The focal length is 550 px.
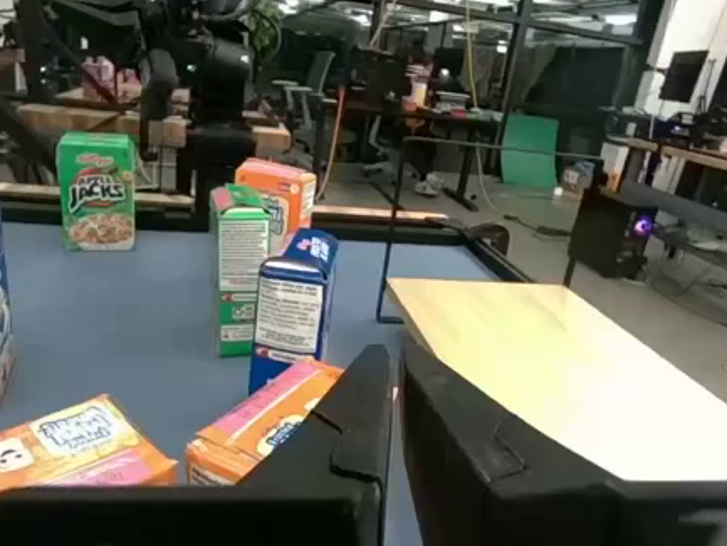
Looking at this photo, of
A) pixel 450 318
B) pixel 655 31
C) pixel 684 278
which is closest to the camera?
pixel 450 318

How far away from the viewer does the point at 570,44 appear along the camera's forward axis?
4.253 metres

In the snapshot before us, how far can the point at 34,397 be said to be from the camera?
334 millimetres

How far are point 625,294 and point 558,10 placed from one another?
2.536m

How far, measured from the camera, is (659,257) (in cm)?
363.5

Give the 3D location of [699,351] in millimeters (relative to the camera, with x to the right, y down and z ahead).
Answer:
(1439, 340, 2346)

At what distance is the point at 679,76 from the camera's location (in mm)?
3559

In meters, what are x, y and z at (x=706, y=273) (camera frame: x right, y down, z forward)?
(2.158, 0.002, 3.458)

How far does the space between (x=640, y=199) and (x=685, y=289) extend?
2.040 ft

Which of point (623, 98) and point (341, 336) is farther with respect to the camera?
point (623, 98)

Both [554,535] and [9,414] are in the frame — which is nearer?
[554,535]

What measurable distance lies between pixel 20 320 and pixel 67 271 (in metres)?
0.100

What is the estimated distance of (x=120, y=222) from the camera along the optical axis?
0.605 metres

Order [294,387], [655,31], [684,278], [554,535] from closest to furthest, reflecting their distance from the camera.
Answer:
[554,535], [294,387], [684,278], [655,31]

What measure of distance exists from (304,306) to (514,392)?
0.141 m

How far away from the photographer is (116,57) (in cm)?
53.7

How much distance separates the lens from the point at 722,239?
348.6cm

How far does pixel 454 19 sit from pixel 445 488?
4.379 metres

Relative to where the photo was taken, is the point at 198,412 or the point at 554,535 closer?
the point at 554,535

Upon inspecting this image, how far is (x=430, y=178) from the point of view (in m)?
4.090

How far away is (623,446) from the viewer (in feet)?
0.989

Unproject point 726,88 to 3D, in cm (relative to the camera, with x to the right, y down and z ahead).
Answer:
(232.7, -118.4, 353.6)

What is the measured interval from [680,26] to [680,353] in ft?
9.220
